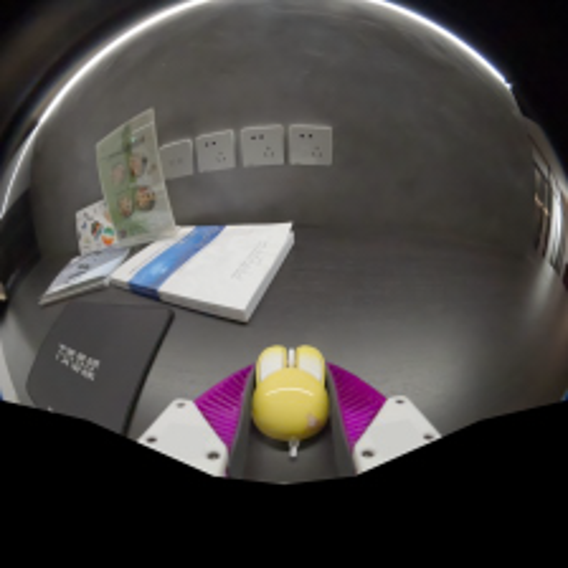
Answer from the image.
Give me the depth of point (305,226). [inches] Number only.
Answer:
19.6
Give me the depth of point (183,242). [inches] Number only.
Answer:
15.9
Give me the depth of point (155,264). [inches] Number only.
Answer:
13.3
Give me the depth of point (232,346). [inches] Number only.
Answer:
9.1
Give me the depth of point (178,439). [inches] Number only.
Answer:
2.4
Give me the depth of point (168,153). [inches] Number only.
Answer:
15.6
